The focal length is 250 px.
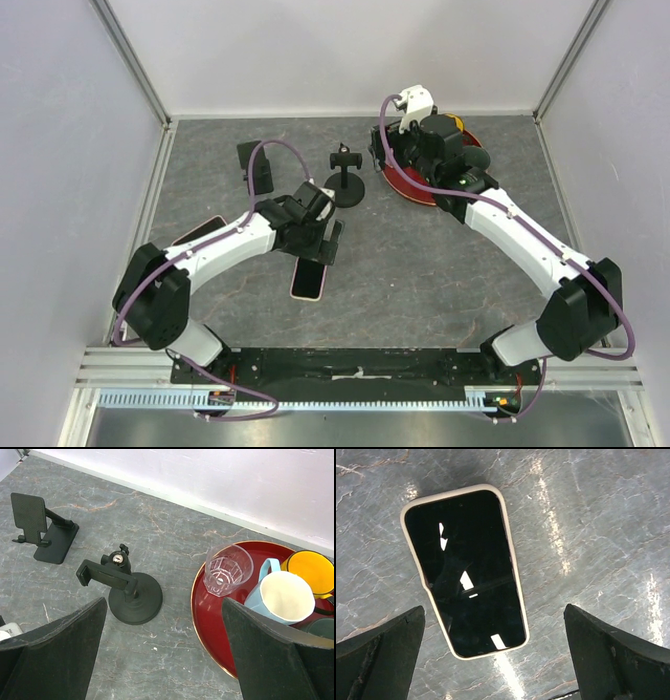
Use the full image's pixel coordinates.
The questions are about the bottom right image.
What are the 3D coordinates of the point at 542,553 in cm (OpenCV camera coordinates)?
(3.4, -1.8, 20.8)

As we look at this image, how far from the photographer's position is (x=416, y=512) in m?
0.169

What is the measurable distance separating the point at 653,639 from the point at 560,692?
121 millimetres

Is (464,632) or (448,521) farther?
(464,632)

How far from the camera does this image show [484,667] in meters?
0.255

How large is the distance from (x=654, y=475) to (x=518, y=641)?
0.177m

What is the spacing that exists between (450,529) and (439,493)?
0.026 meters

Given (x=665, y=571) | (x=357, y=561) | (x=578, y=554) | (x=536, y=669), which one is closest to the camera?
(x=357, y=561)

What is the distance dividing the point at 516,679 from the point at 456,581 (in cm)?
14.3

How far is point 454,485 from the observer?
175mm

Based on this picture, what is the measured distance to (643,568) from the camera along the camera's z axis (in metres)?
0.229

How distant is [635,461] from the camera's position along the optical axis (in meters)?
0.186

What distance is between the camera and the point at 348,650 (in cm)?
8.0

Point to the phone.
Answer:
(465, 571)

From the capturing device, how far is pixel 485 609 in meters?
0.212

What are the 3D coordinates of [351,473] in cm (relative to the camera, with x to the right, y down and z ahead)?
(-10.2, -6.8, 16.3)

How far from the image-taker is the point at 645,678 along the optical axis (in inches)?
2.72

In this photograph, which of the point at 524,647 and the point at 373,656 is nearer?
the point at 373,656
